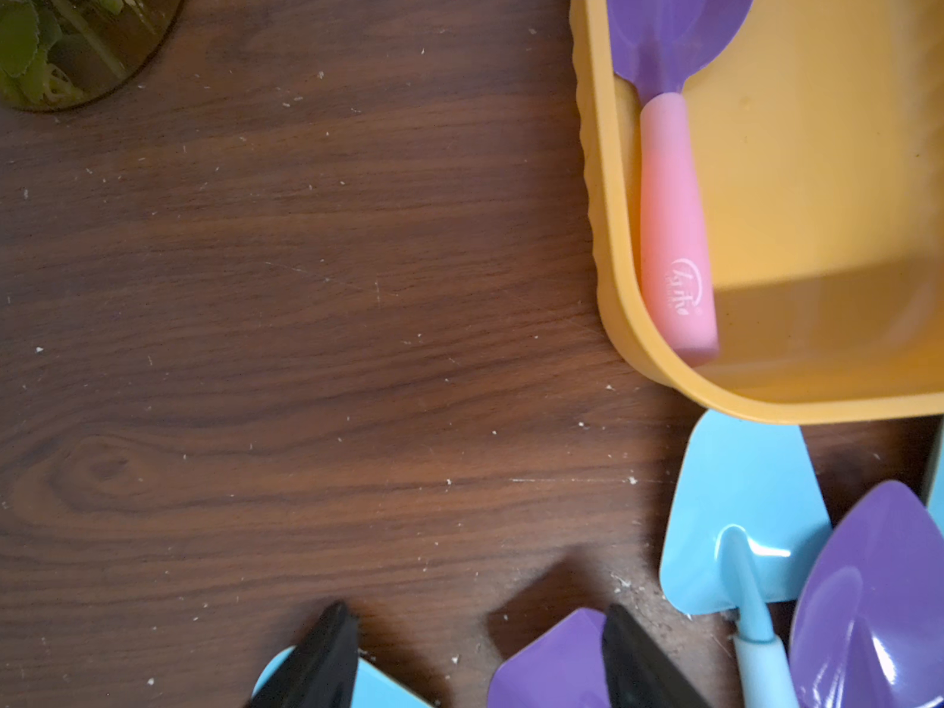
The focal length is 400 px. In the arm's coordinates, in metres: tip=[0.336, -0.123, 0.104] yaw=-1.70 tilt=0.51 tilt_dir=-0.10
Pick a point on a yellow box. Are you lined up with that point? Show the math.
Yellow box: pixel (865, 109)
Spot straight below the gripper: (474, 494)
Gap right in the image ~ 0.173 m
Gap up in the image ~ 0.160 m
Image right, in the arm's axes = (cos(yaw), sin(yaw)) = (cos(-1.70), sin(-1.70)) = (-0.129, -0.992)
Image up, in the arm's axes = (-sin(yaw), cos(yaw)) = (0.992, -0.129)
Move = gap right * image right + gap up * image up = 0.173 * (-0.129, -0.992) + 0.160 * (0.992, -0.129) = (0.136, -0.192) m
Goal = tip + move = (0.336, -0.123) + (0.136, -0.192) = (0.472, -0.315) m
Distance to move = sqrt(0.136**2 + (-0.192)**2) = 0.235 m
Lined up (within 0.02 m)? 0.235 >= 0.02, so no
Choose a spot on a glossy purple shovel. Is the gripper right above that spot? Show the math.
Glossy purple shovel: pixel (671, 34)
Spot straight below the gripper: (474, 494)
Gap right in the image ~ 0.085 m
Gap up in the image ~ 0.185 m
Image right, in the arm's axes = (cos(yaw), sin(yaw)) = (cos(-1.70), sin(-1.70)) = (-0.129, -0.992)
Image up, in the arm's axes = (-sin(yaw), cos(yaw)) = (0.992, -0.129)
Move = gap right * image right + gap up * image up = 0.085 * (-0.129, -0.992) + 0.185 * (0.992, -0.129) = (0.173, -0.108) m
Goal = tip + move = (0.336, -0.123) + (0.173, -0.108) = (0.509, -0.231) m
Distance to move = sqrt(0.173**2 + (-0.108)**2) = 0.204 m
Lined up (within 0.02 m)? 0.204 >= 0.02, so no
